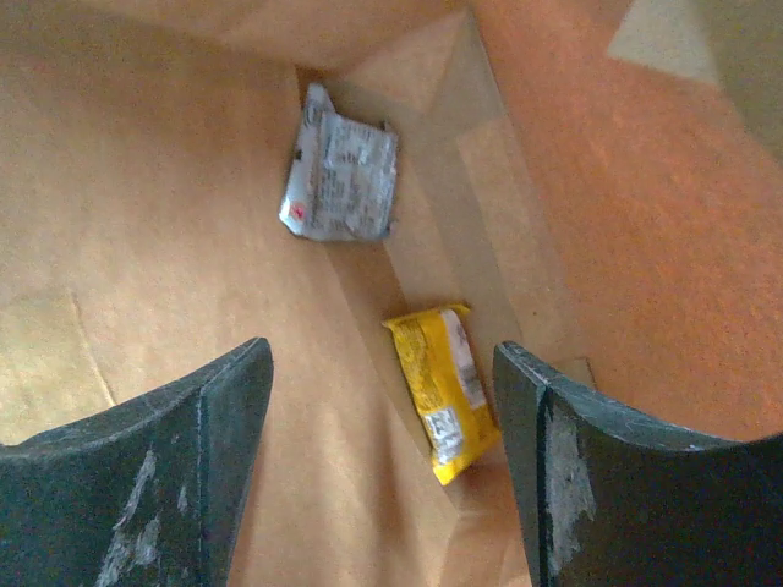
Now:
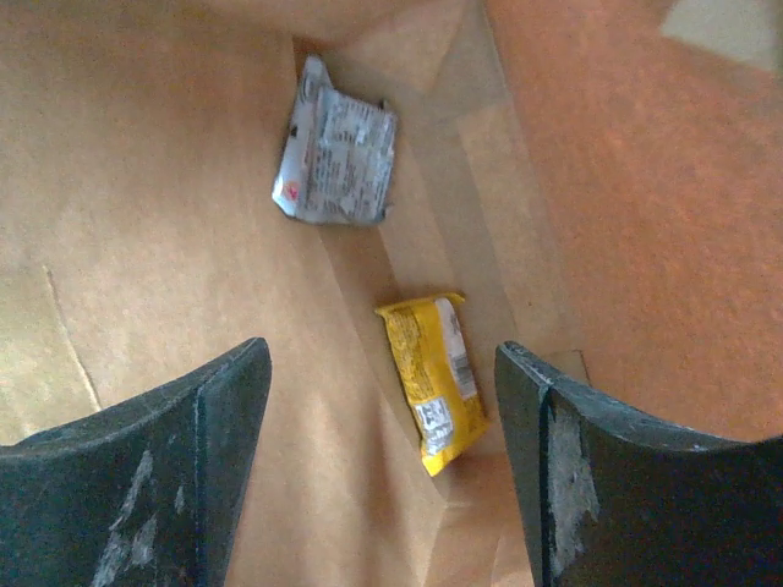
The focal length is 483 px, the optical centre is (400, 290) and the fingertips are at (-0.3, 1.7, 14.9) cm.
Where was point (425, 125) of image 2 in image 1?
[425, 143]
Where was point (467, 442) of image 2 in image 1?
[478, 451]
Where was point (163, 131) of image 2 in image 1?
[175, 160]
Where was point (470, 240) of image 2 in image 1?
[473, 252]
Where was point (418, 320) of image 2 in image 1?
[425, 331]
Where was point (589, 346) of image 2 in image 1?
[593, 352]
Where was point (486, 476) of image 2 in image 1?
[497, 484]
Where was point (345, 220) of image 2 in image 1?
[351, 237]
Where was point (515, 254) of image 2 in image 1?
[518, 264]
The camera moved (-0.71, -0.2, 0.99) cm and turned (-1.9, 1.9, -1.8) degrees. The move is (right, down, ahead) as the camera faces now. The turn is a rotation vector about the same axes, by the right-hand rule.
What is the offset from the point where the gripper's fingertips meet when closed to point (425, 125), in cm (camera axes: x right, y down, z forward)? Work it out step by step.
In image 1: (425, 143)
Lens distortion: small
With the camera's turn undone = (425, 143) rotated by (1.9, -1.9, 1.8) degrees = (414, 126)
Shift in x = 414 - 425 = -11 px
Pixels from centre = 414 - 400 = 14 px
Depth = (focal length * move right - pixels from centre * move ahead) / shift = (483 * (-0.71) - 14 * 0.99) / (-11) = (-342.93 - 13.86) / (-11) = -356.79 / (-11) = 32.4 cm
Right of the camera = (x - centre x) * depth / focal length = (425 - 400) * 32.4 / 483 = 1.7 cm
Down from the camera = (y - centre y) * depth / focal length = (125 - 290) * 32.4 / 483 = -11.1 cm
From the fingertips = (right, down, depth) - fingertips = (1.7, -11.1, 32.4) - (-0.3, 1.7, 14.9) = (2.0, -12.8, 17.5) cm
Between the fingers? no
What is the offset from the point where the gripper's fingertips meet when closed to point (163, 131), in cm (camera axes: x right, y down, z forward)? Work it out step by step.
In image 1: (175, 160)
Lens distortion: small
With the camera's turn undone = (175, 160) rotated by (1.9, -1.9, 1.8) degrees = (157, 133)
Shift in x = 157 - 163 = -6 px, too small to triangulate
Depth ~ 19.4 cm
Right of the camera ~ -9.7 cm
Down from the camera ~ -6.4 cm
From the fingertips = (right, down, depth) - fingertips = (-9.7, -6.4, 19.4) - (-0.3, 1.7, 14.9) = (-9.4, -8.1, 4.5) cm
Between the fingers? no
